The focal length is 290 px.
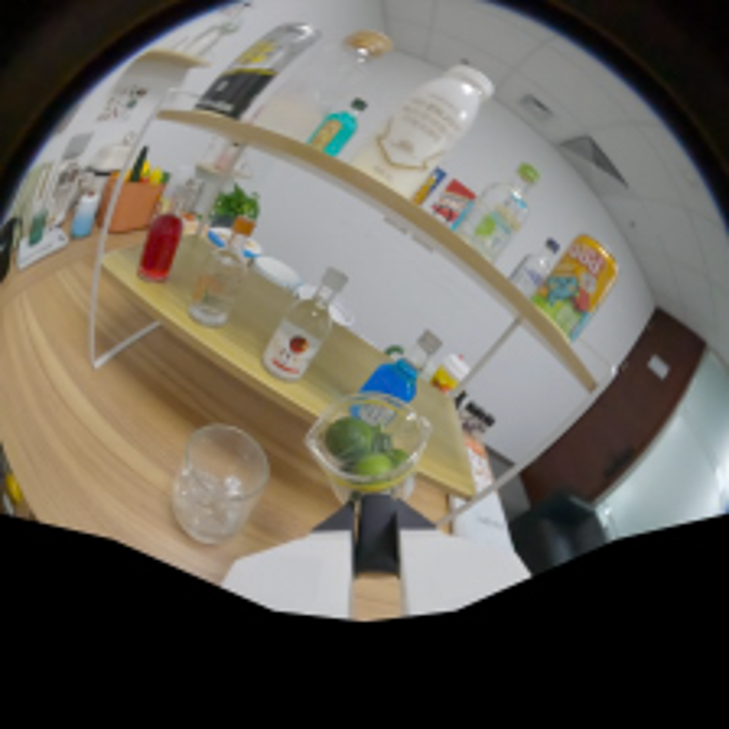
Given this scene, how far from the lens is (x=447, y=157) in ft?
4.927

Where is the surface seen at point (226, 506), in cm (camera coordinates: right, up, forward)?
(-9.0, -9.1, 15.4)

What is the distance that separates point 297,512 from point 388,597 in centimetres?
16.4

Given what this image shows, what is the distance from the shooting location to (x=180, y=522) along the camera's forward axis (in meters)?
0.185

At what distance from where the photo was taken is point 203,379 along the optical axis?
37.5 cm

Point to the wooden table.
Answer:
(99, 424)

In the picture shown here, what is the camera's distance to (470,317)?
202.6 cm

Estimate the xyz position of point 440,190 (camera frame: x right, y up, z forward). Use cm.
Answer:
(52.2, 120.6, 162.4)

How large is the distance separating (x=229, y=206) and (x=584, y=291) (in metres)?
1.474

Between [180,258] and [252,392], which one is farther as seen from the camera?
[252,392]

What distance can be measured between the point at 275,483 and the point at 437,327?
1936 mm

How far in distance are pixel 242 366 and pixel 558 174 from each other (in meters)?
2.492

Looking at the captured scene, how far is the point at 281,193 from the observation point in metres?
1.715

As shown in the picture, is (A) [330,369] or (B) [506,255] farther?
(B) [506,255]

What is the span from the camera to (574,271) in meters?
0.173

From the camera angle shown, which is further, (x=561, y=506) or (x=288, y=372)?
(x=561, y=506)

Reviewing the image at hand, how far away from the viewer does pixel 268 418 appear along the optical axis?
1.324 ft

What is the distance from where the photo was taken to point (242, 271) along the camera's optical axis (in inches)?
8.30
